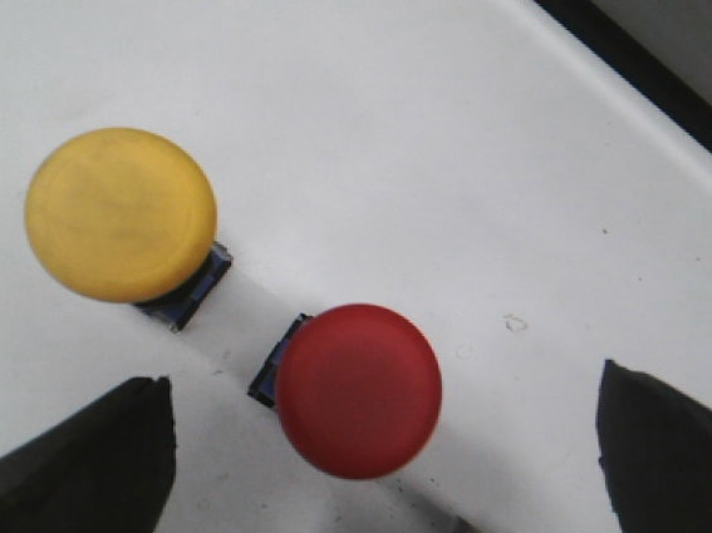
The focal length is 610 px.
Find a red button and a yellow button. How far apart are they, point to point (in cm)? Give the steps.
Red button: at (359, 389), depth ≈ 13.8 cm
Yellow button: at (121, 212), depth ≈ 13.1 cm
Gap across the image ≈ 6.3 cm
Depth gap = 13.8 − 13.1 = 0.7 cm
Straight-line distance = √(gap across the image² + depth gap²) = √(6.3² + 0.7²) = 6.3 cm
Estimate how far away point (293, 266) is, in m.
0.214
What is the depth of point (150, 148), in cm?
13.5
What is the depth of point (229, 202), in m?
0.212
